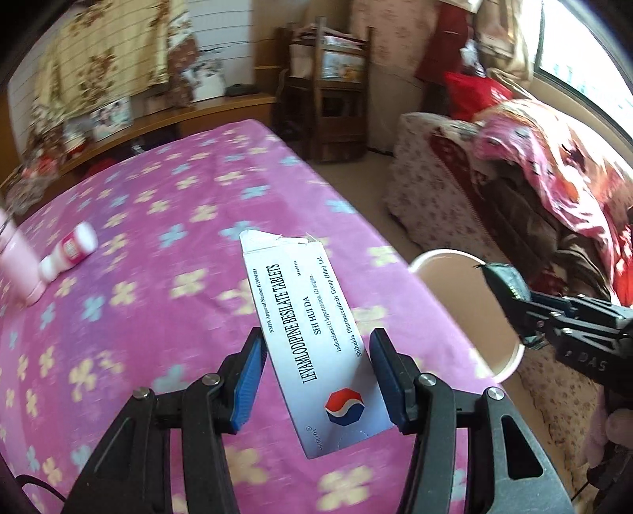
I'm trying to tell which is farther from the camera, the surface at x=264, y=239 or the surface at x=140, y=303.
The more distant is the surface at x=140, y=303.
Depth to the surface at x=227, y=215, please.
302 mm from the camera.
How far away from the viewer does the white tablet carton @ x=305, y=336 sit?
Maybe 106 mm.
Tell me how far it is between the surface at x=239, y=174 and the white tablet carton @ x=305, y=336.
Estimated: 356 mm.
